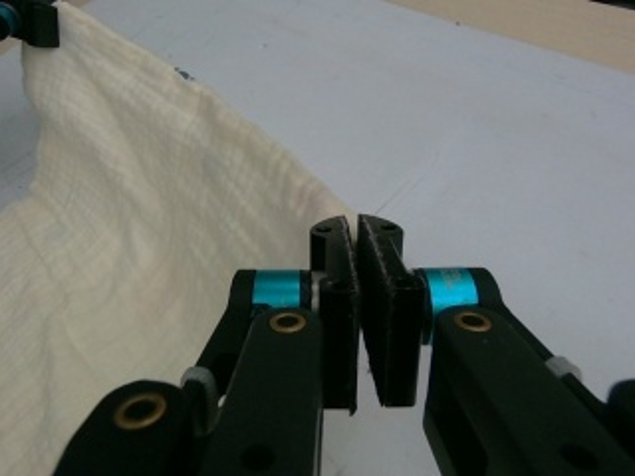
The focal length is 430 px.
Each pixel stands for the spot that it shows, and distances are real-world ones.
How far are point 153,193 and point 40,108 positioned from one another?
0.354ft

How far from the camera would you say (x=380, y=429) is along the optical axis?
0.17 metres

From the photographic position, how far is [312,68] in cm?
31.8

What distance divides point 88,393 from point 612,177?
278 millimetres

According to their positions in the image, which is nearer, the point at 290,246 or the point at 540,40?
the point at 290,246

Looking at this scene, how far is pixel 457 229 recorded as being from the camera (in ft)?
0.71

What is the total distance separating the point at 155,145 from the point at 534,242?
19.9cm

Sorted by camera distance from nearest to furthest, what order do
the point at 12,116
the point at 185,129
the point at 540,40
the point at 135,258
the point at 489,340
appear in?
the point at 489,340 → the point at 185,129 → the point at 135,258 → the point at 540,40 → the point at 12,116

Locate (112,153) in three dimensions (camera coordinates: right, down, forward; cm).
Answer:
(-12.3, -5.1, 25.5)

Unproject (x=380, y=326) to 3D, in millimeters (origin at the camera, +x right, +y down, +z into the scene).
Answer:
(12, 17, 83)

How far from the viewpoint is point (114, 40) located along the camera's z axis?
0.787 ft

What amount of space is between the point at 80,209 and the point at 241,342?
0.25m

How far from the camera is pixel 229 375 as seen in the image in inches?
2.87

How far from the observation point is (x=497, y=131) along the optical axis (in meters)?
0.25

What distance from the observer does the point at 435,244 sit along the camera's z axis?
0.701 ft

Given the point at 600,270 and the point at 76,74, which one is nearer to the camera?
the point at 600,270

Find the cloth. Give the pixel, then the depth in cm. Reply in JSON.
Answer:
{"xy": [84, 298], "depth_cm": 24.1}

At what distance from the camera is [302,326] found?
68mm
